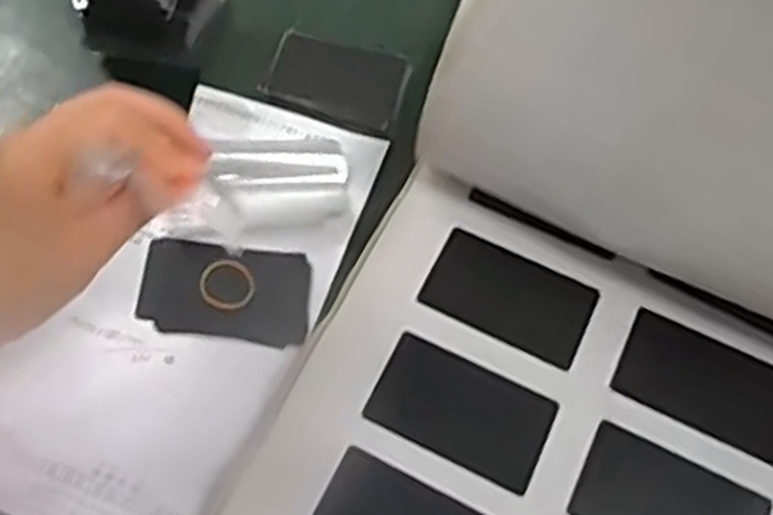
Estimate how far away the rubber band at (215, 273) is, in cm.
51.8
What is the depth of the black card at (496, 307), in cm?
47.8
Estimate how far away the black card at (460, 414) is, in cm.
44.5
